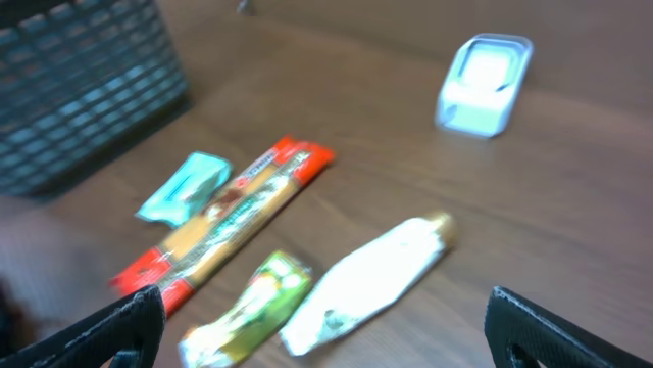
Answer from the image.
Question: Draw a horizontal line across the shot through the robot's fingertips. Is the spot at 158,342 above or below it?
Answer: below

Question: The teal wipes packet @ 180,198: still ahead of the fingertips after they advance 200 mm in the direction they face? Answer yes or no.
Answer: yes

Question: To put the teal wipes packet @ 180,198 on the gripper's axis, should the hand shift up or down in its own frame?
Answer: down

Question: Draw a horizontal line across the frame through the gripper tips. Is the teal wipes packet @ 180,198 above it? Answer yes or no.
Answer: yes

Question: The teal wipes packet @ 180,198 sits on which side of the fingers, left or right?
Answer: left

